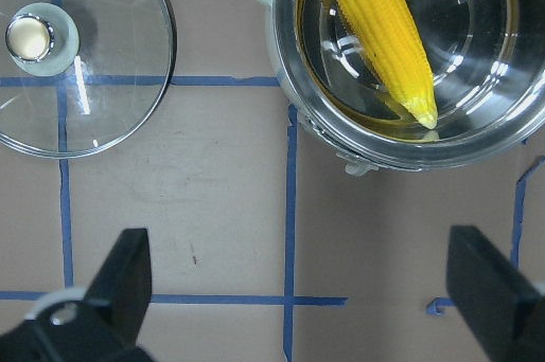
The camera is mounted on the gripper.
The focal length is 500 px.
How far in front of the end effector tip, along its axis, is the corn located at (381,39)?
27.3 centimeters
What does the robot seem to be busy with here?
Handling toy food and cookware
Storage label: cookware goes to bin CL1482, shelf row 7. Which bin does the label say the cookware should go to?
Bin CL1482
Relative to the claw's center line in the wrist camera, how far up or down is the corn located at (381,39)?
up: 5.2 centimeters
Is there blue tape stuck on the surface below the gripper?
Yes, strips of blue tape run across the surface.
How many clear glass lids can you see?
One
